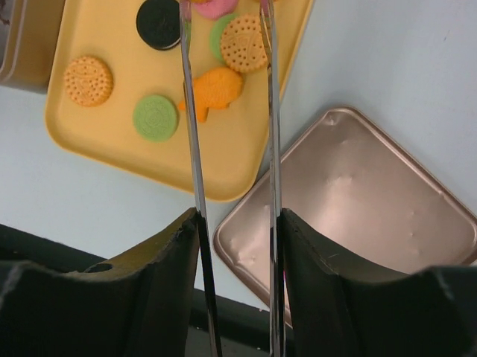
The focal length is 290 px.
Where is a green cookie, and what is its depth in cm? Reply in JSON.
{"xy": [154, 115], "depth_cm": 27.4}
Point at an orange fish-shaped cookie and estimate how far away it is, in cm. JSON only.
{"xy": [219, 85], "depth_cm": 25.2}
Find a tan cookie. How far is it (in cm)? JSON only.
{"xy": [88, 77], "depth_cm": 27.6}
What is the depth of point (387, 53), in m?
0.247
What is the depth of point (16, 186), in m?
0.317
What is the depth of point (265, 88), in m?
0.263
